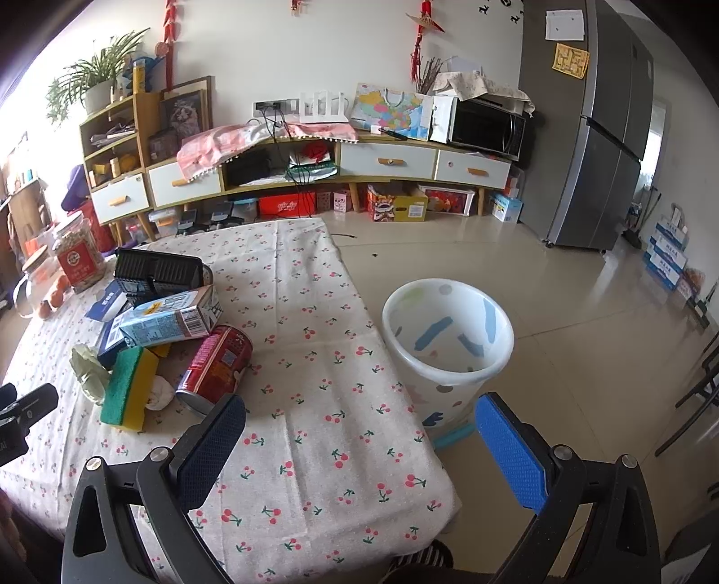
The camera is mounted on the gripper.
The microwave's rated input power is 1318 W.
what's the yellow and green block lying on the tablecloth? a sponge
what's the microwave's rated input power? It's rated at 1318 W.
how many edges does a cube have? 12 edges
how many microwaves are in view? There is one microwave.
Does the small paper wad near (160,393) sit beyond the 500 mm mark from the camera? no
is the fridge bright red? no, it's dark grey
